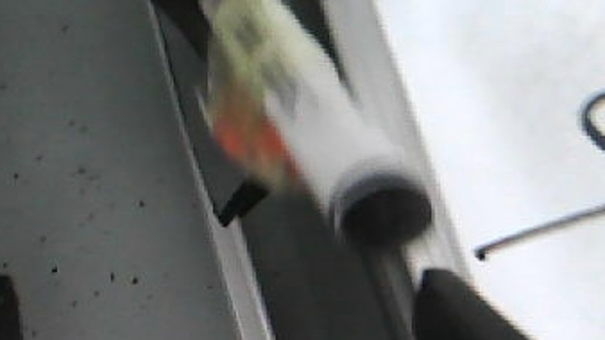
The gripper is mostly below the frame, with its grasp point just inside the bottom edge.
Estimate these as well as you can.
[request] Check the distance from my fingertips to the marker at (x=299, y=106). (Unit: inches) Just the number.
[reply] 1.9
